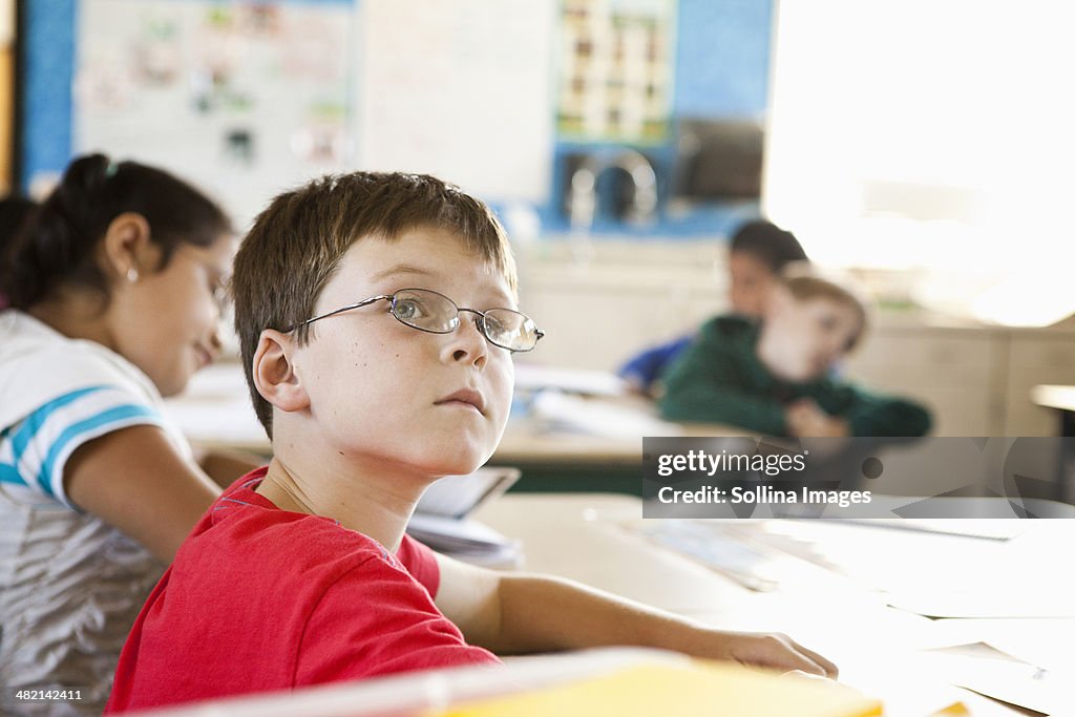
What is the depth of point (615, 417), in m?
2.578
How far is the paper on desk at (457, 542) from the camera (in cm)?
133.7
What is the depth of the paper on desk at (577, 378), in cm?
270.7
